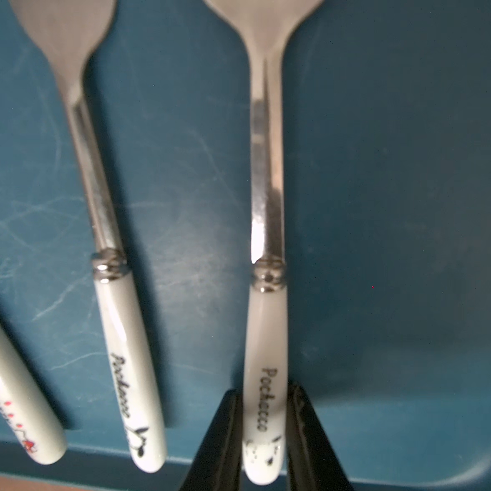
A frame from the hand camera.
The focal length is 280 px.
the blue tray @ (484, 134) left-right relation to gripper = right
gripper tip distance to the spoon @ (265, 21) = 10 cm
